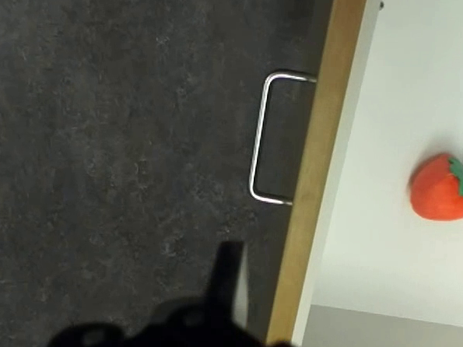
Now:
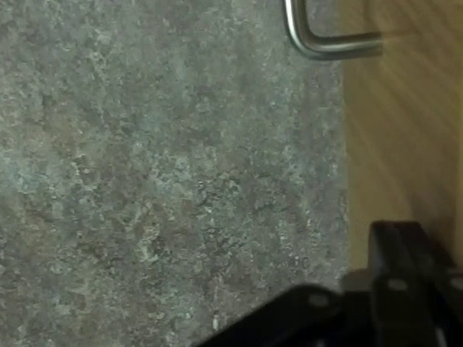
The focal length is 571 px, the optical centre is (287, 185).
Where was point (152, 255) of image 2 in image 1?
[170, 252]
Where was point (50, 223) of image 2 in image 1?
[101, 204]
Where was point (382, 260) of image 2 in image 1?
on the gripper
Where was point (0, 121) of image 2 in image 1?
[92, 118]
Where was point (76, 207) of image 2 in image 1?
[126, 198]
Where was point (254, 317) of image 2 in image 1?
on the gripper
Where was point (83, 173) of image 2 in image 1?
[141, 174]
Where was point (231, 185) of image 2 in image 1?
[251, 216]
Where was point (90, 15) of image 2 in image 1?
[188, 62]
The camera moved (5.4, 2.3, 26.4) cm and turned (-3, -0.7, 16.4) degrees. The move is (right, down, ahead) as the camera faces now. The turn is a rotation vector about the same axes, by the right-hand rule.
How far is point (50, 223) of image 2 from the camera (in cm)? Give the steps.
Same point in image 1: (101, 204)
Lens distortion: small
Corrected for the turn = (101, 204) rotated by (3, 0.7, -16.4) degrees = (118, 225)
Disparity in x = 118 - 50 = 68 px
Pixels from centre = 118 - 287 = -169 px
Depth = (focal length * move right - pixels from centre * move ahead) / disparity = (571 * 5.4 - (-169) * 26.4) / 68 = (3083.4 - (-4461.6)) / 68 = 7545 / 68 = 111.0 cm
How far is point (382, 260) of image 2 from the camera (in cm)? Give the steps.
Same point in image 1: it moves with the camera, so can't triangulate
Depth by eye: about 14.5 cm
